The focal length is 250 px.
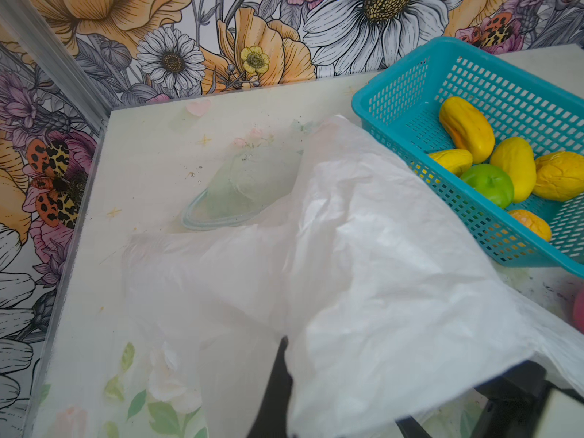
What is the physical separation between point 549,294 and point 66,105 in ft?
2.85

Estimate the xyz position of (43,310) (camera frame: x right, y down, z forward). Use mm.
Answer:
(-382, 132, 388)

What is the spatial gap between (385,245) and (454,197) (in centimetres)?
32.2

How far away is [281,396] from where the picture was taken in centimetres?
6.3

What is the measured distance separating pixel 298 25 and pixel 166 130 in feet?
1.08

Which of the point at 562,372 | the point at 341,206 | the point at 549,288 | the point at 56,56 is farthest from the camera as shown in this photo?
the point at 56,56

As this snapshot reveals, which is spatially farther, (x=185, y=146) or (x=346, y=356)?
(x=185, y=146)

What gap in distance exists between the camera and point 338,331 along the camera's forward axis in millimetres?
62

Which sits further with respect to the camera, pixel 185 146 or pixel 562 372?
pixel 185 146

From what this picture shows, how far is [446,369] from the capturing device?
6.0 cm

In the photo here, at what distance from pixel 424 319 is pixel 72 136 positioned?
651 mm

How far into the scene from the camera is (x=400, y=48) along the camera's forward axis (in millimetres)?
551

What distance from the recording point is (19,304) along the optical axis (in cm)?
35.5

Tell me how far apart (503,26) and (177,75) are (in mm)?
748

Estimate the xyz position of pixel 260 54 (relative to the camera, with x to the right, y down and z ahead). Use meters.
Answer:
(-0.067, -0.330, 0.517)

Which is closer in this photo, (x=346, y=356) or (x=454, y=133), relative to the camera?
(x=346, y=356)

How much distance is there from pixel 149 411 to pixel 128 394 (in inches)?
1.34

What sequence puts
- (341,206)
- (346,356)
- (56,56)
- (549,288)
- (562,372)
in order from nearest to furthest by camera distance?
1. (346,356)
2. (341,206)
3. (562,372)
4. (549,288)
5. (56,56)

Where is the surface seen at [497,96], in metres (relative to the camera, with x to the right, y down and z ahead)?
(0.358, -0.199, 0.416)

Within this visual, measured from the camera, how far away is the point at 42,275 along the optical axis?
39.3 cm

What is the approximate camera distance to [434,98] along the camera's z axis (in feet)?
1.61

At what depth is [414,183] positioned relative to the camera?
0.10 m

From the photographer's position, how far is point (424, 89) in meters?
0.48
